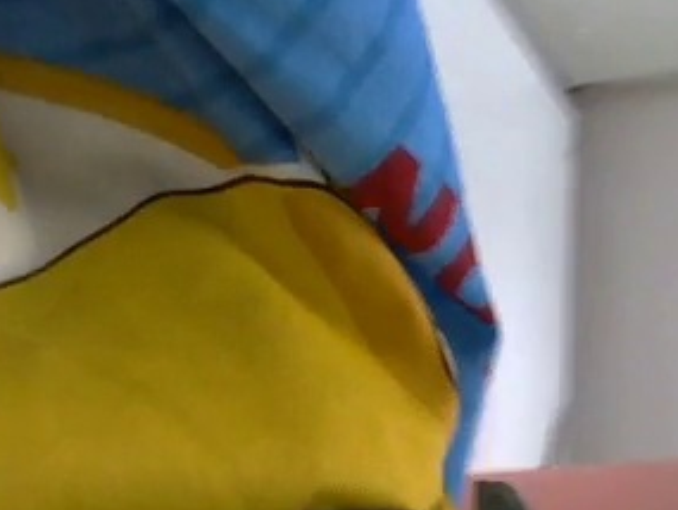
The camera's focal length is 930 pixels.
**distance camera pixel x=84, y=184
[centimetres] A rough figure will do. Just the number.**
19

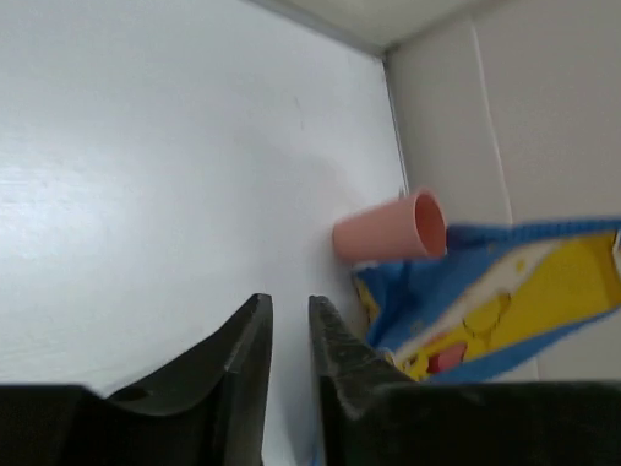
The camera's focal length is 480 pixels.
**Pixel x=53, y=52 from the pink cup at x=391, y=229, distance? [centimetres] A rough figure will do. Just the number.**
38

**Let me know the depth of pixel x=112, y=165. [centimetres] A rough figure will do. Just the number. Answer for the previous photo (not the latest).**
18

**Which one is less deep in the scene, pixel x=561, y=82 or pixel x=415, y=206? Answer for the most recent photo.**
pixel x=415, y=206

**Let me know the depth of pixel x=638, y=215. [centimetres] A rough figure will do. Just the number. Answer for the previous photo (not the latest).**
75

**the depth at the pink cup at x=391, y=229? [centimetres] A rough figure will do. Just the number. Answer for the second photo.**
57

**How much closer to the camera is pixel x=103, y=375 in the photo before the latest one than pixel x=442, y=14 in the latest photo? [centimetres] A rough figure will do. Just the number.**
65

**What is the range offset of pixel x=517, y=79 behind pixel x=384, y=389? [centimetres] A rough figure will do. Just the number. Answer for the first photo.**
40

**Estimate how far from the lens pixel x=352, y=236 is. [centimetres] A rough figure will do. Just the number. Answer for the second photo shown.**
61

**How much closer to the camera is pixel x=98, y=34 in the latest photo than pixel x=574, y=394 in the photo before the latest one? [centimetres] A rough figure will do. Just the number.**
24

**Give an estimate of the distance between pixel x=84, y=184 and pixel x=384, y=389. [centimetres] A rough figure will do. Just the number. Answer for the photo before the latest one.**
7

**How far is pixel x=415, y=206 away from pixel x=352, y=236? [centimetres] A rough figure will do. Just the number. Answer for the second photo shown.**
9

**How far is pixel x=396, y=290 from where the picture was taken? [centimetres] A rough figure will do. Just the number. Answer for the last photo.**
61

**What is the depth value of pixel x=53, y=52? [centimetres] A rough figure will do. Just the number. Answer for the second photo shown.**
39

